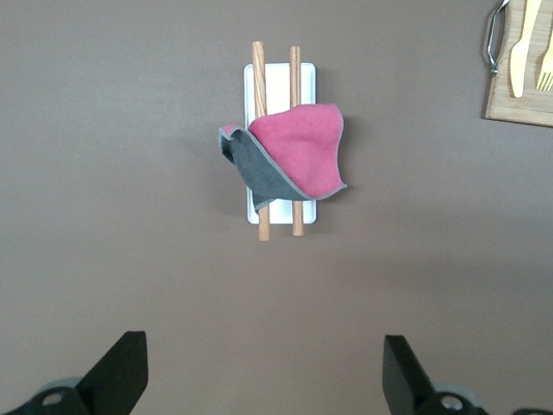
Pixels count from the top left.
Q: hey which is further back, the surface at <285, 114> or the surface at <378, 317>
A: the surface at <378, 317>
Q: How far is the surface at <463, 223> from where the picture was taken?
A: 61.2 centimetres
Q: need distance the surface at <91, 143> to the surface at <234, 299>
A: 33.4 centimetres
